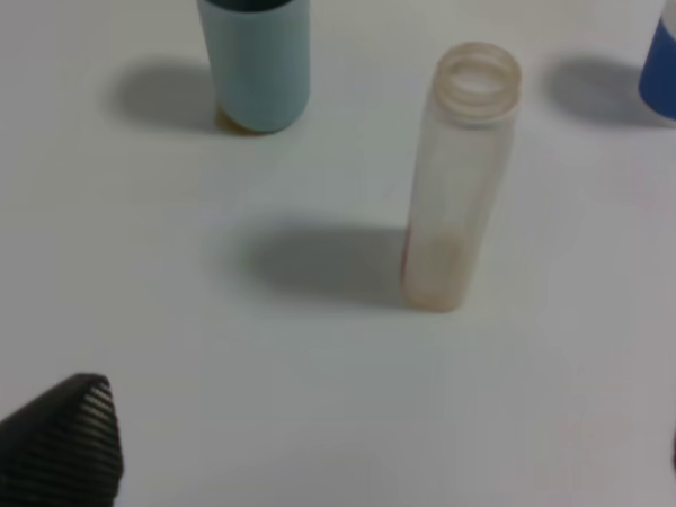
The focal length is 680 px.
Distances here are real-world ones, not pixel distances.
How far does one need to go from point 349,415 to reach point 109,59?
321 millimetres

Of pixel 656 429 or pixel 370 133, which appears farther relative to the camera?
pixel 370 133

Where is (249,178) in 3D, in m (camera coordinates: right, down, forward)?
(-0.057, -0.048, 0.441)

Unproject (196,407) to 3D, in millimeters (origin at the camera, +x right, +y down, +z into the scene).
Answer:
(-72, 78, 351)

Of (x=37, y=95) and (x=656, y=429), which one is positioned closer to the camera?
(x=656, y=429)

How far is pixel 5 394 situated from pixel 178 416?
88 mm

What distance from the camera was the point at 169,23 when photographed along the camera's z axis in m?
0.53

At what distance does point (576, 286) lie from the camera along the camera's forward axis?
39.1 cm

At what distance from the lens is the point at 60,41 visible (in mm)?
514

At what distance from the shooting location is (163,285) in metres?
0.39

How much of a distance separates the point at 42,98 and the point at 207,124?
116mm

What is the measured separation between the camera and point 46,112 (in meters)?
0.47

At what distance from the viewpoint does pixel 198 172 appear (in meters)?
0.44

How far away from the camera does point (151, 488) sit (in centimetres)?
32.7

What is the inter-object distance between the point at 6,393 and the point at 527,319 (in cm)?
27.6

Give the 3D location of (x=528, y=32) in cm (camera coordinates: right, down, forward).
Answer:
(14.6, -17.0, 52.8)

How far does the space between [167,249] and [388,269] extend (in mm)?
131

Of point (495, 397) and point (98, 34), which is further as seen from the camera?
point (98, 34)

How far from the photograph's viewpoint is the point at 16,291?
38.7 cm

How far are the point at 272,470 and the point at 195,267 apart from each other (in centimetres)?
12.9

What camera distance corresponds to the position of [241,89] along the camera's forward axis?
16.71 inches
